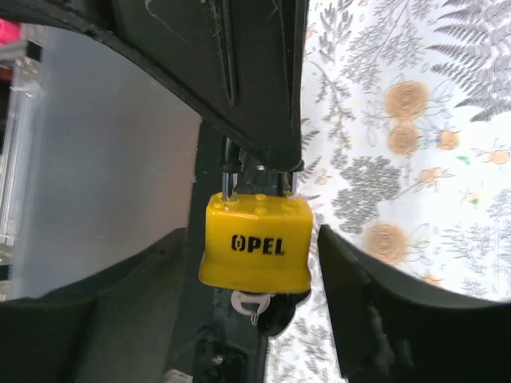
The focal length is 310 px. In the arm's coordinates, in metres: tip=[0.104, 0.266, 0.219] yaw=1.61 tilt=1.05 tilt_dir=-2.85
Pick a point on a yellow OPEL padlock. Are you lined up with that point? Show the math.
Yellow OPEL padlock: at (258, 233)
Going straight down, the gripper lands at: (252, 235)
Error right in the picture ≈ 0.013 m
Error up in the picture ≈ 0.000 m
Picture right, in the arm's axes = (cos(yaw), sin(yaw)) = (cos(1.61), sin(1.61)) = (-0.039, 0.999)
Picture up, in the arm's axes = (-sin(yaw), cos(yaw)) = (-0.999, -0.039)
Move = error right * picture right + error up * picture up = 0.013 * (-0.039, 0.999) + 0.000 * (-0.999, -0.039) = (-0.001, 0.013) m
Goal = tip + move = (0.104, 0.266) + (-0.001, 0.013) = (0.103, 0.279) m
Length of the move = sqrt((-0.001)^2 + 0.013^2) = 0.013 m
Lined up (within 0.02 m)? 0.013 < 0.02, so yes
